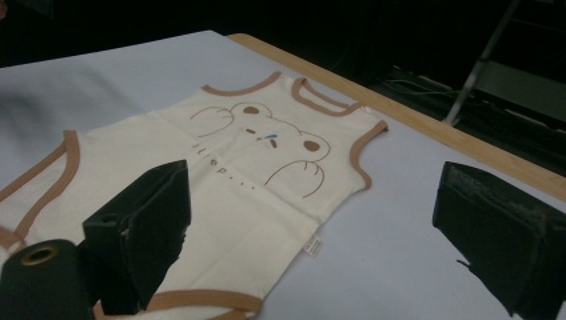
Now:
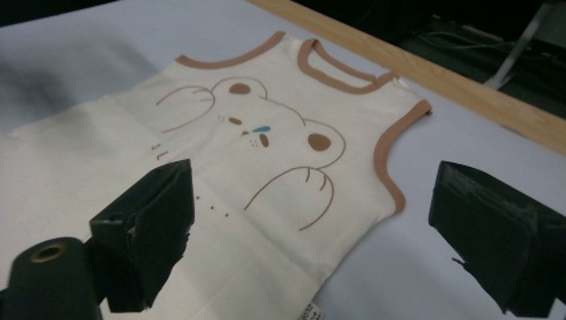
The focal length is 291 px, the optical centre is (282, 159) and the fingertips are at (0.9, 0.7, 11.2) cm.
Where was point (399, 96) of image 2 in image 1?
[365, 118]
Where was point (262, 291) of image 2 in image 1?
[282, 229]
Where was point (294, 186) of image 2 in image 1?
[297, 171]
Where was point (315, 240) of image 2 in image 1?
[313, 202]
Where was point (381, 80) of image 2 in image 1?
[352, 107]
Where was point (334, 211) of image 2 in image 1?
[325, 186]
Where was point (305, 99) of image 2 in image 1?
[299, 118]
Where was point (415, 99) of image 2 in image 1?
[376, 120]
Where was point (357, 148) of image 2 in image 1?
[338, 150]
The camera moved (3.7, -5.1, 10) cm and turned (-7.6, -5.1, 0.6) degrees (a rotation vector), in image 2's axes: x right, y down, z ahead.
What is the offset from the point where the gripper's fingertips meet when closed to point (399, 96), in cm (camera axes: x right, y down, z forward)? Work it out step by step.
Same point in image 1: (365, 118)
Lens distortion: small
With the camera's turn undone = (365, 118) rotated by (7.6, 5.1, -0.6) degrees = (396, 75)
Parallax in y = 75 − 96 = -21 px
Pixels from centre = 75 − 159 = -84 px
Depth = (focal length × move down − pixels from centre × move ahead) / parallax = (291 × (-5.1) − (-84) × 10) / (-21) = (-1484.1 − (-840)) / (-21) = -644.1 / (-21) = 30.7 cm
Right of the camera = (x − centre x) × depth / focal length = (399 − 282) × 30.7 / 291 = 12.3 cm
Down from the camera = (y − centre y) × depth / focal length = (96 − 159) × 30.7 / 291 = -6.6 cm
Offset = (right, down, depth) − fingertips = (12.3, -6.6, 30.7) − (0.9, 0.7, 11.2) = (11.4, -7.3, 19.5) cm
If I closed now, would that point be between the fingertips? no
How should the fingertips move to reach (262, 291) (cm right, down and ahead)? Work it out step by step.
Same point in image 1: (282, 229)
Lens distortion: small
With the camera's turn undone = (282, 229) rotated by (7.6, 5.1, -0.6) degrees = (308, 189)
Parallax in y = 189 − 291 = -102 px
Pixels from centre = 189 − 159 = 30 px
Depth = (focal length × move down − pixels from centre × move ahead) / parallax = (291 × (-5.1) − 30 × 10) / (-102) = (-1484.1 − 300) / (-102) = -1784.1 / (-102) = 17.5 cm
Right of the camera = (x − centre x) × depth / focal length = (262 − 282) × 17.5 / 291 = -1.2 cm
Down from the camera = (y − centre y) × depth / focal length = (291 − 159) × 17.5 / 291 = 7.9 cm
Offset = (right, down, depth) − fingertips = (-1.2, 7.9, 17.5) − (0.9, 0.7, 11.2) = (-2.1, 7.2, 6.3) cm
If I closed now, would that point be between the fingertips? no
